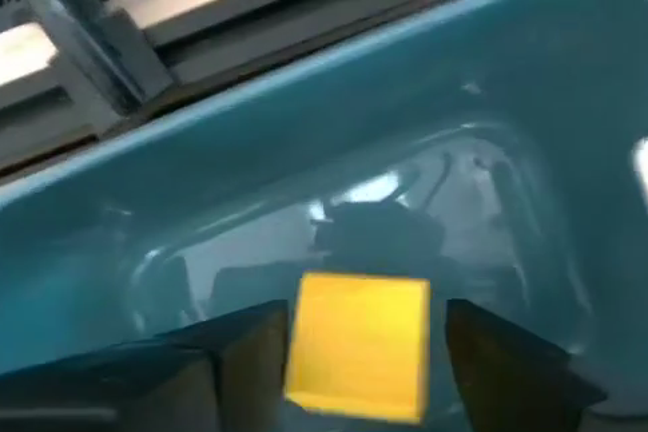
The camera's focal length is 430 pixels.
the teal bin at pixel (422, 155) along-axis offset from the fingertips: 36 mm.
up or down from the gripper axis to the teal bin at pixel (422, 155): Up.
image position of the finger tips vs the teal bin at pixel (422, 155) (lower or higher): Lower.
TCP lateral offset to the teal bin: Right: 19 mm.
